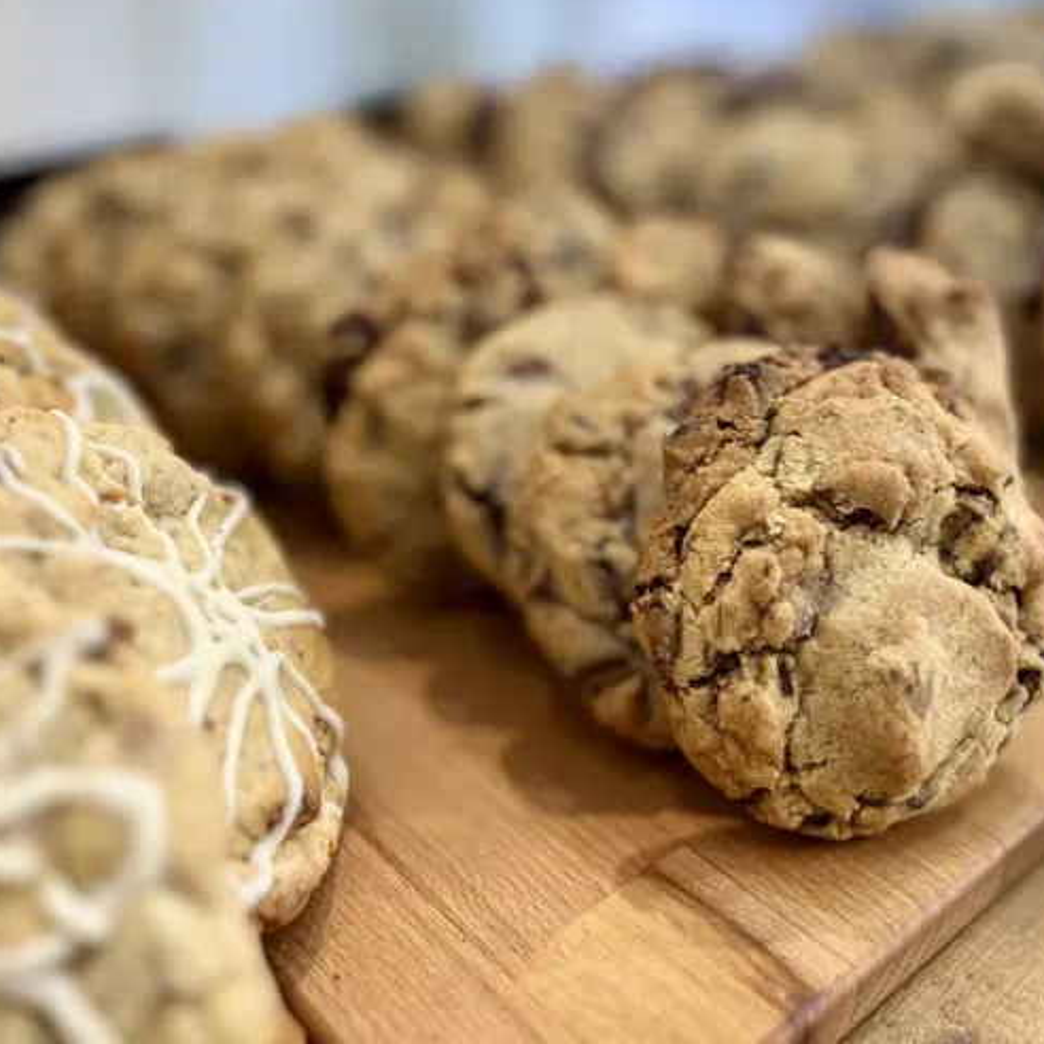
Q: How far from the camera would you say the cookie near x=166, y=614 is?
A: 32.8 centimetres
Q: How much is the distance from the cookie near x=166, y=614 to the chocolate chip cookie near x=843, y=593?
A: 11.1 centimetres
